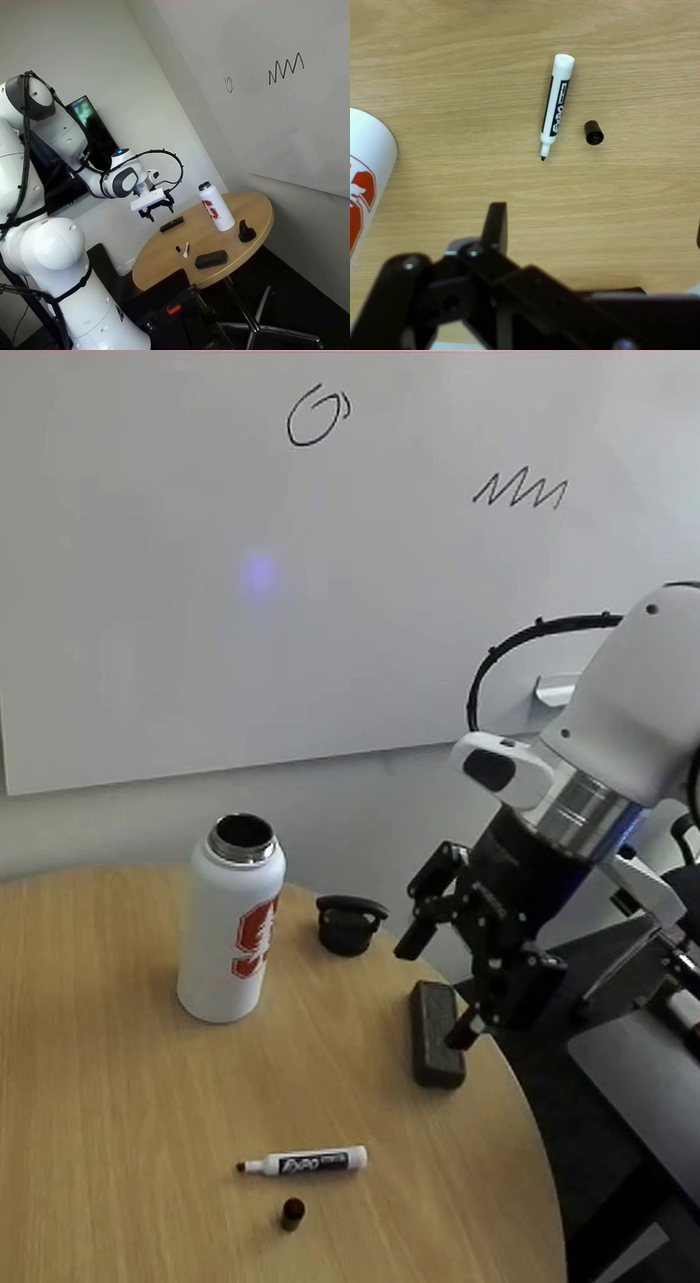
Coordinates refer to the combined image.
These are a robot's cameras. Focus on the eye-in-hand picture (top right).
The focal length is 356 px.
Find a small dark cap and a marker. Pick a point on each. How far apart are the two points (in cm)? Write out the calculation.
Small dark cap: pixel (593, 132), depth ≈ 36.4 cm
Marker: pixel (556, 102), depth ≈ 34.4 cm
Difference across the image ≈ 4.7 cm
Depth difference = 36.4 - 34.4 = 2.0 cm
Distance = √(difference across the image² + depth difference²) = √(4.7² + 2.0²) = 5.1 cm
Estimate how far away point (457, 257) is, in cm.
11.3
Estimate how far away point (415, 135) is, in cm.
37.9
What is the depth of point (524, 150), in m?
0.401
